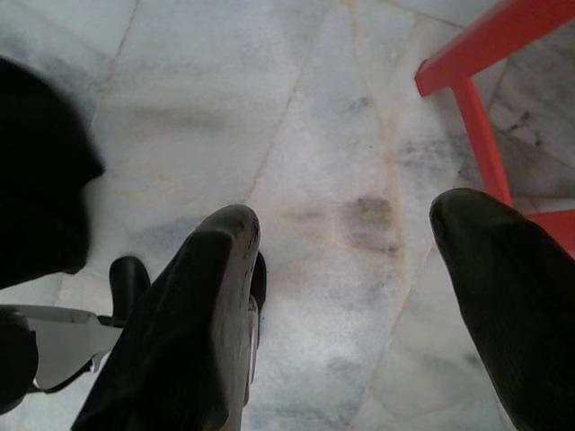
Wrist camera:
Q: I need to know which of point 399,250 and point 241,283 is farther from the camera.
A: point 399,250
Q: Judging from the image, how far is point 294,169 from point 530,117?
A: 39.2 cm
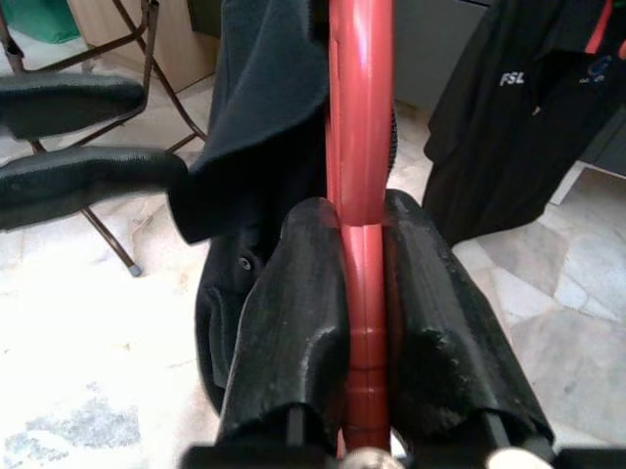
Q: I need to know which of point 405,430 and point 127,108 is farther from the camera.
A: point 127,108
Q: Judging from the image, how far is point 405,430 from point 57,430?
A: 96.7 cm
